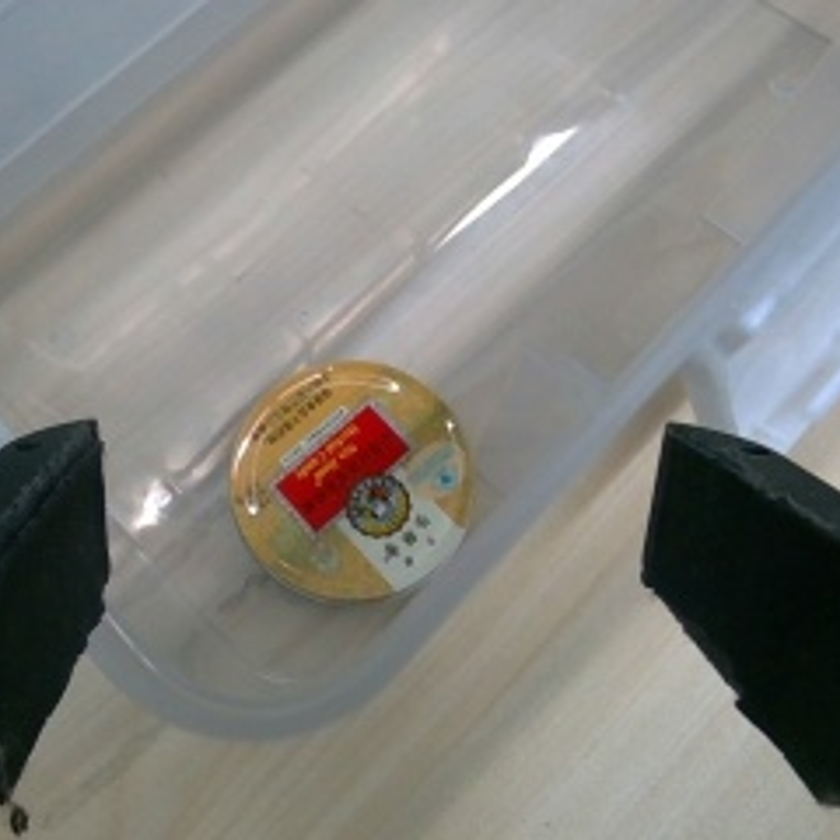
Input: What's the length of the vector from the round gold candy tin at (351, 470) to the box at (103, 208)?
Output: 0.142 m
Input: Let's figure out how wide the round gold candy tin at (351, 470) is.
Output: 0.068 m
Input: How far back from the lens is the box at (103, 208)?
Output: 0.279 m
